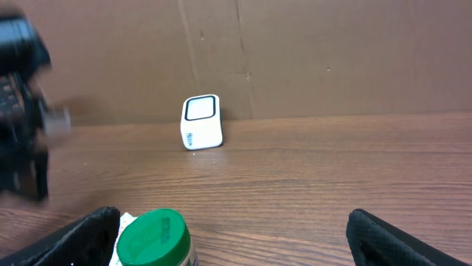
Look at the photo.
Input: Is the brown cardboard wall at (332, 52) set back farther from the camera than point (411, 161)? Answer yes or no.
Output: Yes
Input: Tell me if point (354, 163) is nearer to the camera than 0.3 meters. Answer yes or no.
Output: No
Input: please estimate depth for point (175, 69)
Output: 66.0 centimeters
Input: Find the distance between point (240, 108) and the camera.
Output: 65.7 centimeters
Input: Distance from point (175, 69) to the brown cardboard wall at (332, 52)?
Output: 40.3 centimeters
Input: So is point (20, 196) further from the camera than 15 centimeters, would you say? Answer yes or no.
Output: Yes
